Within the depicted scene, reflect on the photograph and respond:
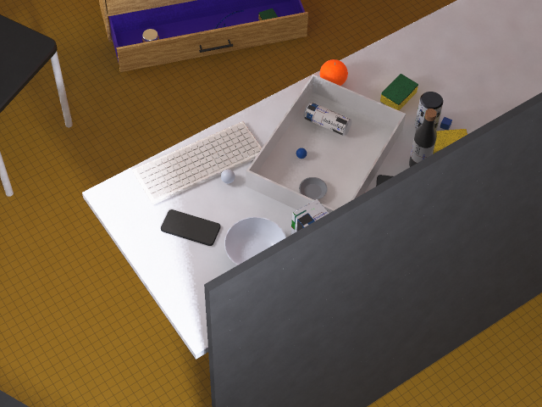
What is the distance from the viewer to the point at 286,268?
7.754 ft

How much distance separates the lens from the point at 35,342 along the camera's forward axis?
364.1cm

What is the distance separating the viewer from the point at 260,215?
2.920m

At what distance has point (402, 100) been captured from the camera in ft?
10.205

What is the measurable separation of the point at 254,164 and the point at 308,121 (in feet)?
0.863

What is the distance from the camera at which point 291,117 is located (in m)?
3.078

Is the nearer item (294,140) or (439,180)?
(439,180)

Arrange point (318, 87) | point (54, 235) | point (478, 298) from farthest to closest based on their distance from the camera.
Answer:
point (54, 235), point (478, 298), point (318, 87)

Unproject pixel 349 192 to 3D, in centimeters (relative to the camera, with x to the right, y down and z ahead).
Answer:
(21.9, -3.0, 296.5)

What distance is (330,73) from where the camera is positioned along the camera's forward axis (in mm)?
3123

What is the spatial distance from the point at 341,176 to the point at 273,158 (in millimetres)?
203

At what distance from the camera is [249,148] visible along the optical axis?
302.6 centimetres

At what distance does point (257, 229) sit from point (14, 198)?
1.435 metres

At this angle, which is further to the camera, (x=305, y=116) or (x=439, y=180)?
(x=305, y=116)

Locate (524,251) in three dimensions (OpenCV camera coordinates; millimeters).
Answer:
(793, 150, 3314)

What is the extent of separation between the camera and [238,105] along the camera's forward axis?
4242 mm

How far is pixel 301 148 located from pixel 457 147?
0.662 metres
